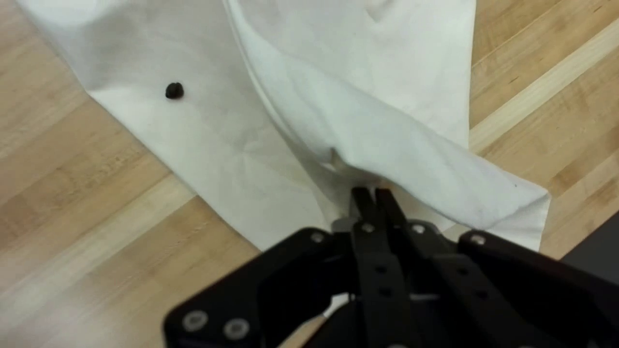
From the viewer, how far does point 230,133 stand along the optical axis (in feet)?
0.957

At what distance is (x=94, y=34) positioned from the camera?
25.4 cm

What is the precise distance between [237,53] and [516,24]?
269 millimetres

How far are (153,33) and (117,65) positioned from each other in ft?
0.115

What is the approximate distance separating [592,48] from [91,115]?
1.574ft

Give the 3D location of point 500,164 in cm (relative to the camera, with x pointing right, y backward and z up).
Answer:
(19.7, -36.8, 1.1)

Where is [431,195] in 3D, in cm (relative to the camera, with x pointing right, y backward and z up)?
(5.8, -16.9, -1.0)

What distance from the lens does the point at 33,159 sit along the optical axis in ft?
0.856

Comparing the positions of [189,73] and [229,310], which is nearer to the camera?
[229,310]

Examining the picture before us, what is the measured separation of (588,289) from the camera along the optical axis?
0.095 metres

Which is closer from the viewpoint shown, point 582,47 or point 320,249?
point 320,249

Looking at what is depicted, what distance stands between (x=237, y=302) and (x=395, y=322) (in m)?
0.039

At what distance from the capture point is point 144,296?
0.300m

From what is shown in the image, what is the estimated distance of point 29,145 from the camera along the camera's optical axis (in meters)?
0.259

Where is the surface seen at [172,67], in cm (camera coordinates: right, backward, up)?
(-10.5, -27.1, 8.1)

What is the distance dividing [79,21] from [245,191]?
0.564 feet

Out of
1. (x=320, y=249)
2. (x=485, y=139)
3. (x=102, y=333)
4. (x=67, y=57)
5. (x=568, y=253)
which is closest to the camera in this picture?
(x=320, y=249)

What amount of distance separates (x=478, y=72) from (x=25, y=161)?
1.279 ft

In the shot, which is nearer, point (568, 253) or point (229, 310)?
point (229, 310)

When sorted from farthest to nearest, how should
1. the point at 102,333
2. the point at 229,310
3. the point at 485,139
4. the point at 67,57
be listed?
the point at 485,139 → the point at 102,333 → the point at 67,57 → the point at 229,310

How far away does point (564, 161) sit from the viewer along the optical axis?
389mm

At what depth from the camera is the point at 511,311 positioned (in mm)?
79

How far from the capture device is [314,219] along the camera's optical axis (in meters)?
0.326
